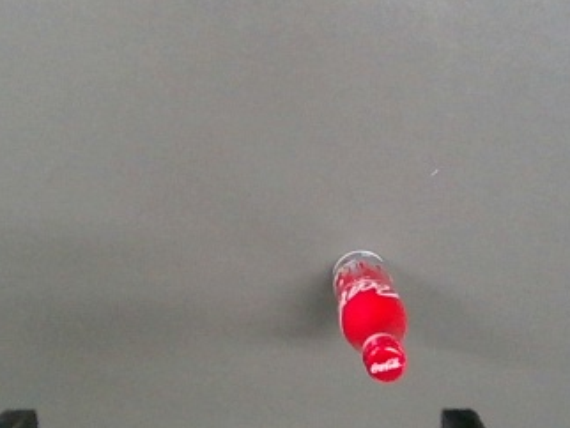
Measured from the camera, the spot at pixel column 569, row 384 is 680 millimetres away.
Between the spot at pixel column 53, row 412 and the spot at pixel column 25, row 29, the one that comes first in depth is the spot at pixel column 25, row 29.
distance from the spot at pixel column 25, row 29 to the spot at pixel column 374, row 36 is roughly 296 millimetres
The camera depth at the spot at pixel column 338, row 363 is 672 millimetres.
The camera depth at the spot at pixel column 303, row 117 is 611 millimetres.
The distance from the camera to the spot at pixel column 43, row 174 is 619 millimetres.
